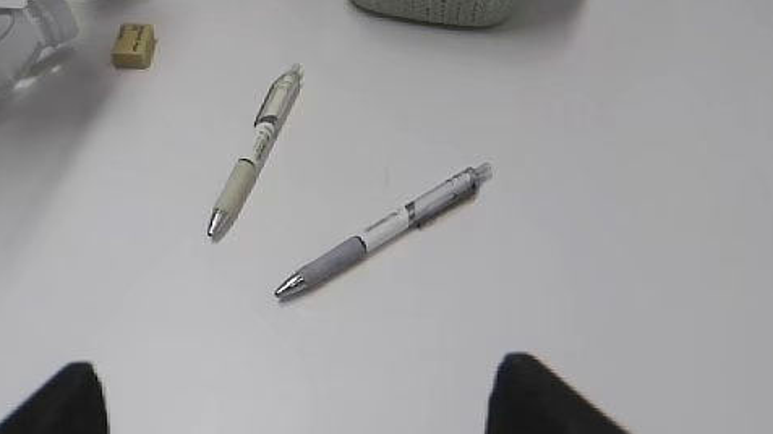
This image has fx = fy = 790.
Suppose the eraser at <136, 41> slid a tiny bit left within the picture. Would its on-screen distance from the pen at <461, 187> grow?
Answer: yes
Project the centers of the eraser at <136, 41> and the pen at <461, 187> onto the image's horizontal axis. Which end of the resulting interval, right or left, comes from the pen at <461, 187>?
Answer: right
